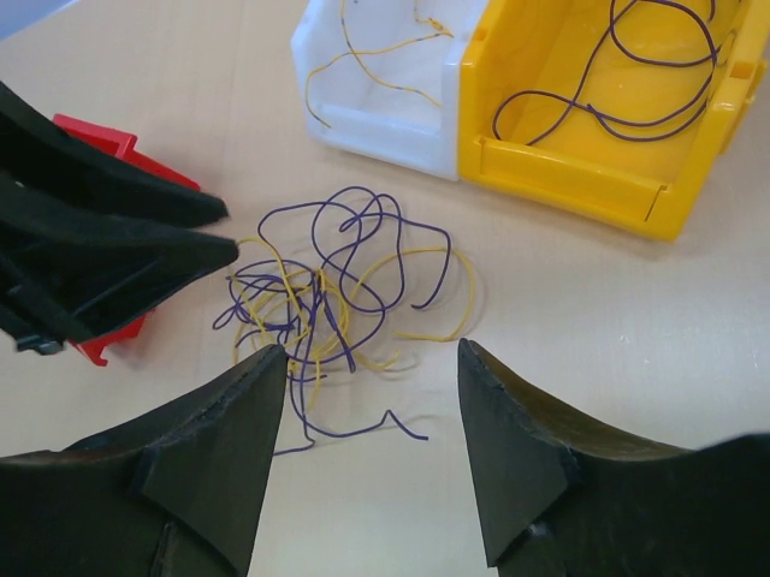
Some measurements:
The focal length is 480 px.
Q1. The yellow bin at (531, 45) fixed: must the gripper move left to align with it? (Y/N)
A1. N

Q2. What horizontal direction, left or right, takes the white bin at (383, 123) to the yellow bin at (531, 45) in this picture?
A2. right

